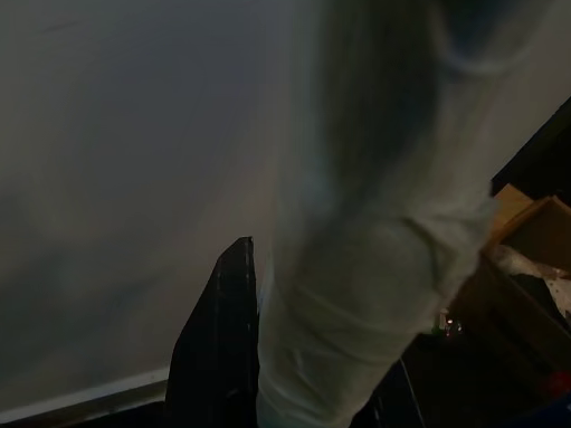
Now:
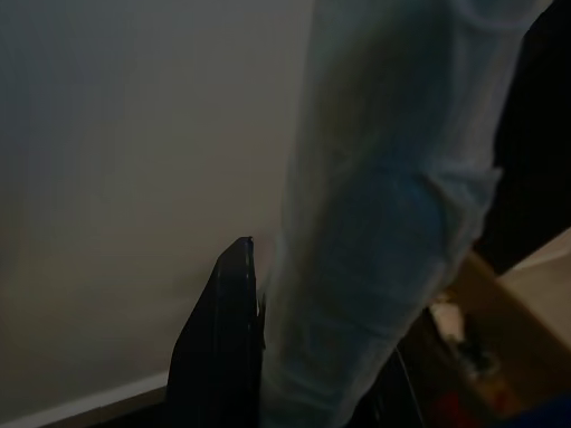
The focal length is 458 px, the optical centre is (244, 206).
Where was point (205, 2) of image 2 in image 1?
hidden
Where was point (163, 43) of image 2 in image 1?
hidden
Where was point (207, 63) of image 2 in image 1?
hidden
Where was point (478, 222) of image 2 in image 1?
on the gripper
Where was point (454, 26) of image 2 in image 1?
on the gripper
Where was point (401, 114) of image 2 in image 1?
on the gripper
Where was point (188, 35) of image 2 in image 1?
hidden
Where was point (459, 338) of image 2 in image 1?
out of view
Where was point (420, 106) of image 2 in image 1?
on the gripper
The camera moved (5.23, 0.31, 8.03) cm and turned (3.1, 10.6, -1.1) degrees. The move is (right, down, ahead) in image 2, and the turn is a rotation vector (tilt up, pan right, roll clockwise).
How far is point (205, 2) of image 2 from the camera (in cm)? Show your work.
Same point in image 1: hidden, so can't triangulate
Depth by eye ≈ 25.8 cm
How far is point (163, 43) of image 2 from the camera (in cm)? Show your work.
Same point in image 1: hidden, so can't triangulate
Depth by eye ≈ 26.3 cm
